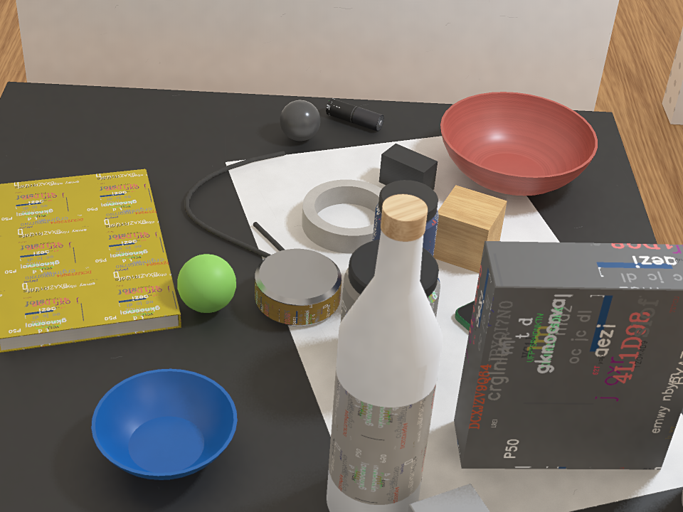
[request] quick q: the surface at column 322, row 434 under 20 inches from the cam?
[A] Yes [B] No
[reply] B
[request] Is it the case that the box seen at column 573, row 357 lies farther from the camera than the surface at column 467, row 200?
[A] Yes [B] No
[reply] B
[request] What distance is the bowl seen at column 164, row 423 from the camera at?
[A] 38.7 inches [B] 22.8 inches [C] 65.9 inches [D] 13.4 inches
[reply] A
[request] ok so the surface at column 575, row 176 and the ball seen at column 206, row 283, which one is further away from the camera in this shot
[A] the surface at column 575, row 176 [B] the ball seen at column 206, row 283
[reply] A
[request] From where this photo was taken, how far away is the cube seen at column 467, row 227?
[A] 45.2 inches [B] 63.4 inches
[reply] A
[request] Could you work out the distance between the ball seen at column 206, row 283 and the bowl seen at column 164, row 423?
[A] 2.8 inches [B] 5.8 inches
[reply] B
